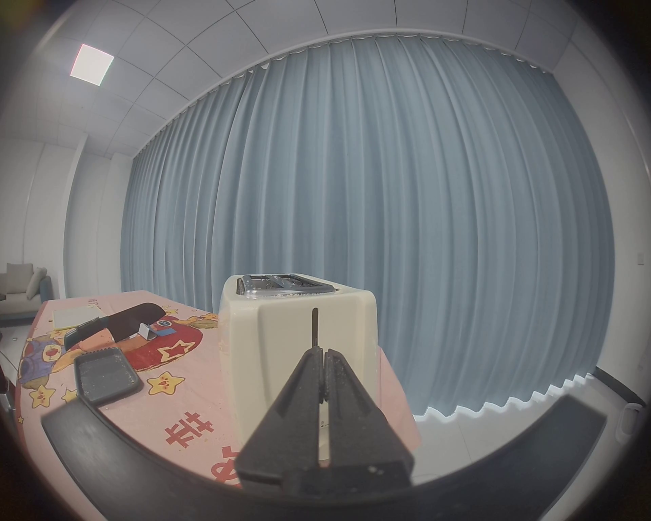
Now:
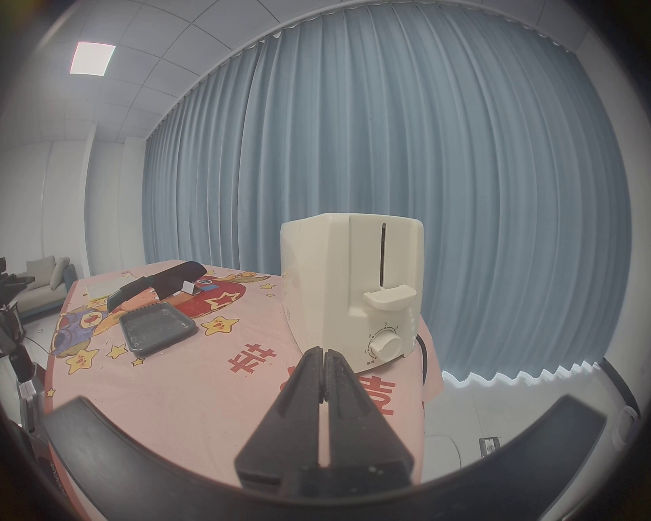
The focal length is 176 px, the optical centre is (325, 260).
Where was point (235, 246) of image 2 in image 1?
[208, 278]
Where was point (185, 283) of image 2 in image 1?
[141, 326]
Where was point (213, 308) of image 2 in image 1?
[163, 361]
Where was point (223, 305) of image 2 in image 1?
[174, 357]
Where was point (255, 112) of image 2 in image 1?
[236, 143]
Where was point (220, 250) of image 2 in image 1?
[193, 281]
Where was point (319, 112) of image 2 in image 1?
[297, 145]
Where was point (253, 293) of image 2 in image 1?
[208, 344]
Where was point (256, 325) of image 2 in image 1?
[201, 387]
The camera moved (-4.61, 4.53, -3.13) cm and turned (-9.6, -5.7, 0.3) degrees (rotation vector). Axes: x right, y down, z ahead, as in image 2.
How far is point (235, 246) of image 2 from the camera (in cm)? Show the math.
Match in image 1: (208, 278)
Lens distortion: too large to triangulate
Estimated depth ~ 122.4 cm
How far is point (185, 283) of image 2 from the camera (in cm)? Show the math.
Match in image 1: (141, 326)
Lens distortion: too large to triangulate
Estimated depth ~ 37.1 cm
